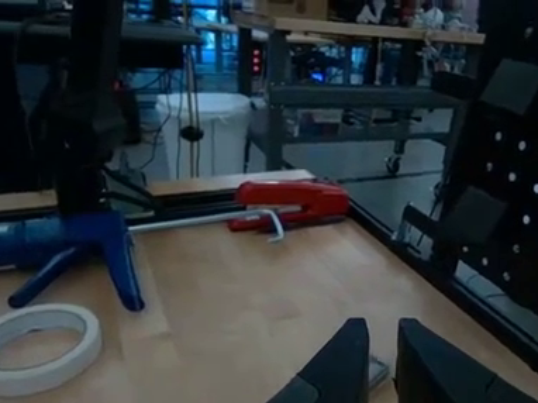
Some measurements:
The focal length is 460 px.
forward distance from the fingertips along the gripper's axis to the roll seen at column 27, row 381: 20.1 cm
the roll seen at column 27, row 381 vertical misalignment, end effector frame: down: 15.9 cm
